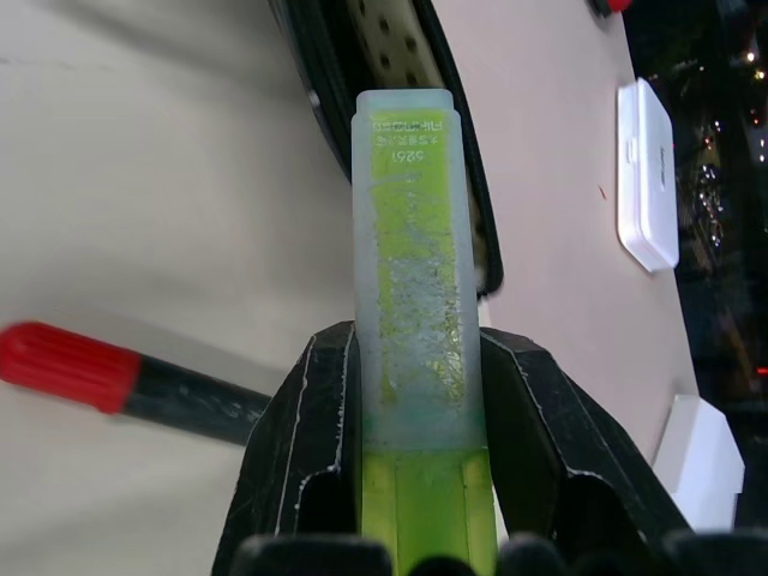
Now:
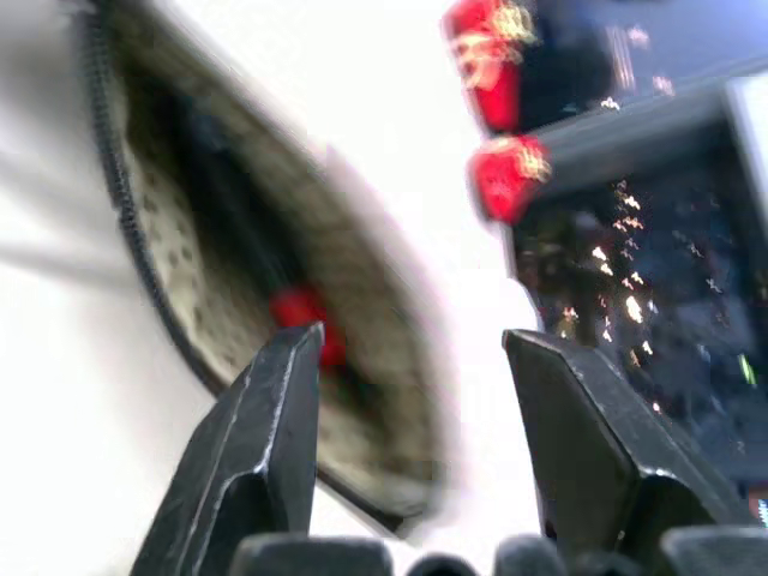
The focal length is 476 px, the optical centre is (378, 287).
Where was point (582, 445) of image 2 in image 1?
on the gripper
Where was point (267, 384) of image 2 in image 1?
on the gripper
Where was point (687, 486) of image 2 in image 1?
on the gripper
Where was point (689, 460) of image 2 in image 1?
on the gripper
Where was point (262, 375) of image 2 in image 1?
on the gripper
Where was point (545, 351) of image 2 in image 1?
on the gripper
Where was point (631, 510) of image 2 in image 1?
on the gripper
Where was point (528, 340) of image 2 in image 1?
on the gripper
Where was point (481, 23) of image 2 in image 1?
out of view
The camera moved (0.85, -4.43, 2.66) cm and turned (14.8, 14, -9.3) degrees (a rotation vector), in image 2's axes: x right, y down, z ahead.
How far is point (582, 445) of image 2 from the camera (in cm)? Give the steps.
In image 1: it moves with the camera, so can't triangulate
Depth ~ 6.8 cm
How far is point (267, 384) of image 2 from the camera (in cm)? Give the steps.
In image 1: it moves with the camera, so can't triangulate
Depth ~ 7.2 cm
